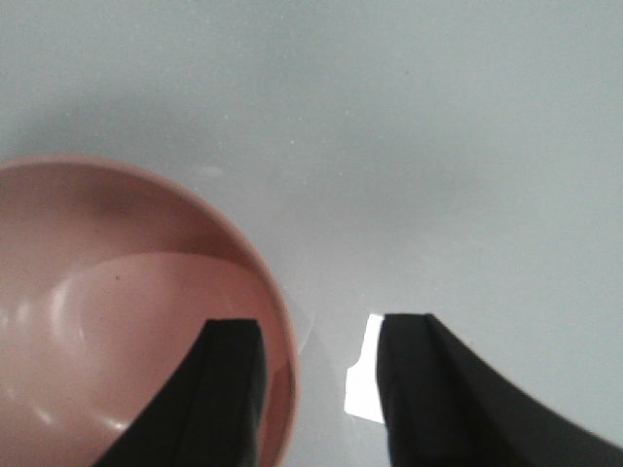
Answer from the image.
How far is the spot at (606,20) from where the picture was taken?
[A] 0.090 meters
[B] 0.360 meters
[C] 0.180 meters
[D] 0.045 meters
C

The spot at (95,85) or the spot at (406,444), farther from camera?
[A] the spot at (95,85)
[B] the spot at (406,444)
A

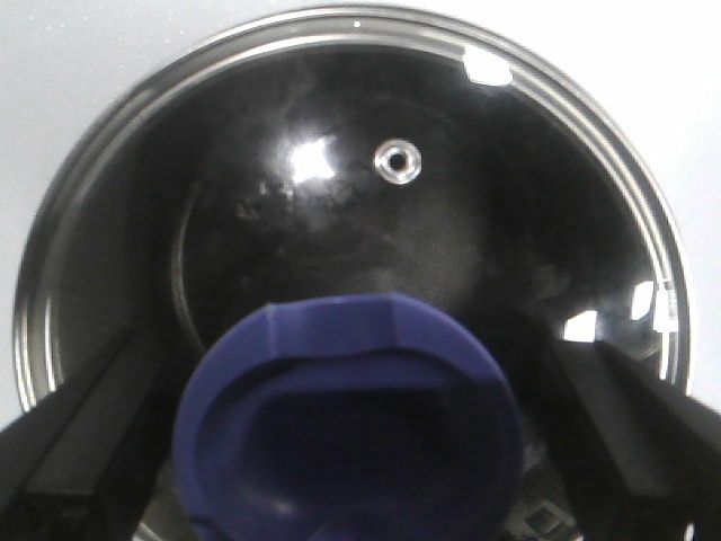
How far is the spot at (649,340) from where the picture was taken?
[A] 0.139 meters
[B] 0.589 meters
[C] 0.286 meters
[D] 1.214 meters
A

The spot at (225,267) or the spot at (444,443), farther from camera?
[A] the spot at (225,267)
[B] the spot at (444,443)
A

